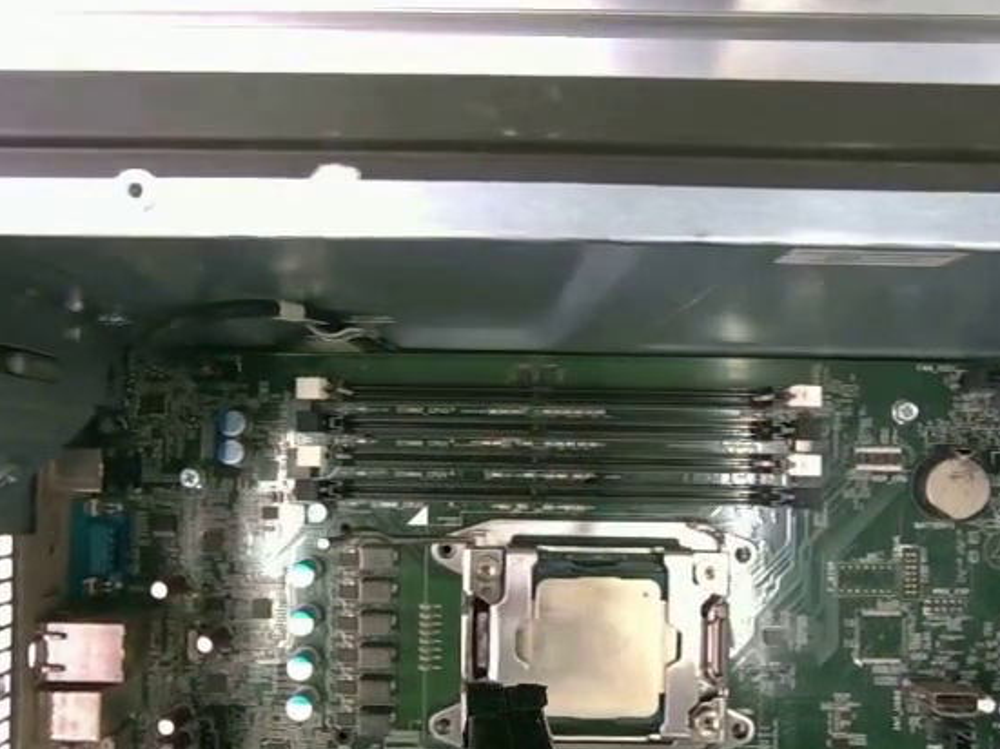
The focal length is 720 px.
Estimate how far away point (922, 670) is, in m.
0.23
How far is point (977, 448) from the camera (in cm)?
22.9
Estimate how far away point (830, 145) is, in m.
0.08
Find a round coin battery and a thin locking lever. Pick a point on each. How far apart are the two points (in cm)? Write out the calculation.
Round coin battery: at (951, 481), depth ≈ 22.3 cm
Thin locking lever: at (401, 537), depth ≈ 22.9 cm
Gap in the image plane ≈ 17.3 cm
Depth gap = 22.9 - 22.3 = 0.6 cm
Total distance = √(gap in the image plane² + depth gap²) = √(17.3² + 0.6²) = 17.3 cm
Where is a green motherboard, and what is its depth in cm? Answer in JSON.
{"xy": [870, 630], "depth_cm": 22.8}
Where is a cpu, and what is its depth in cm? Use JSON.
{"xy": [598, 641], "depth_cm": 22.0}
